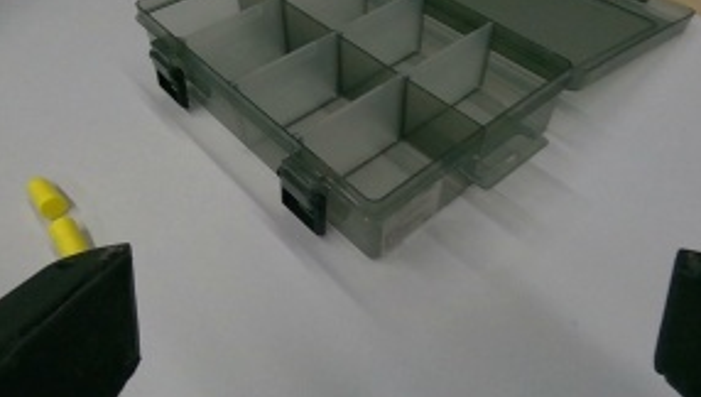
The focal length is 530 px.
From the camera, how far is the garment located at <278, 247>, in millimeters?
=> not visible
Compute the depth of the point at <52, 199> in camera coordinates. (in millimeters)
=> 247 mm
